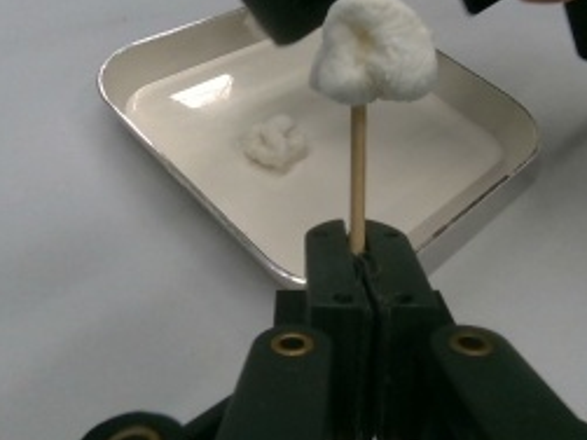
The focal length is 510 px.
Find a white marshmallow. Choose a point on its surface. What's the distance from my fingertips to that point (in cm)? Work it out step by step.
Where the fingertips would meet: pixel (343, 268), depth: about 11.4 cm
White marshmallow: pixel (377, 55), depth: about 8.8 cm
Forward = object depth - fingertip depth = 8.8 - 11.4 = -2.6 cm
Right of the fingertips: about 0.4 cm
Down from the fingertips: about -3.8 cm
Distance = sqrt(forward^2 + right^2 + down^2) = sqrt((-2.6)^2 + 0.4^2 + (-3.8)^2) = 4.6 cm
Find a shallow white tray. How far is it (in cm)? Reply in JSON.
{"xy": [202, 80], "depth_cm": 23.6}
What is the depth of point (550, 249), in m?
0.20
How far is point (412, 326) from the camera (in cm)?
7.5
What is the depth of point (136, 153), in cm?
20.5
